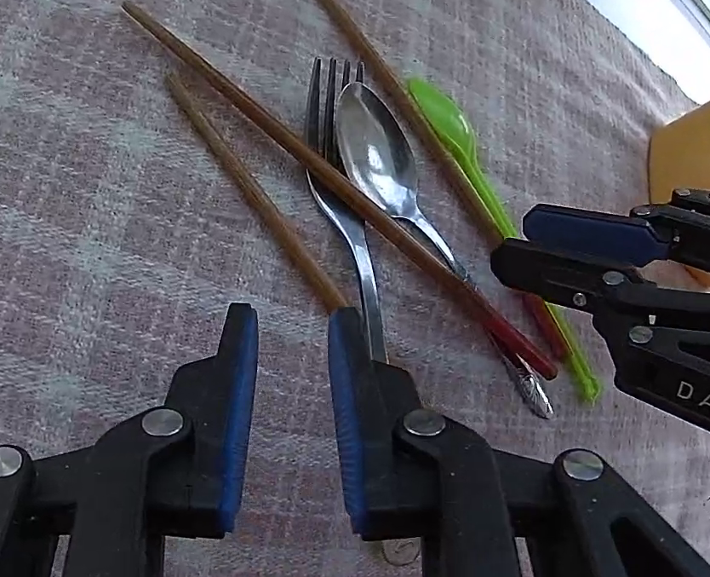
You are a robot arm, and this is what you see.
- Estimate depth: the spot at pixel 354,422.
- Its depth is about 0.090 m.
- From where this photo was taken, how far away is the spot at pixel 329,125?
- The camera is 0.175 m from the spot at pixel 329,125.
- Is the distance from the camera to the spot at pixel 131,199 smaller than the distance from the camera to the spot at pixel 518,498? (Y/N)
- N.
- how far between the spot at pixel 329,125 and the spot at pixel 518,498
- I'd say 0.137 m.
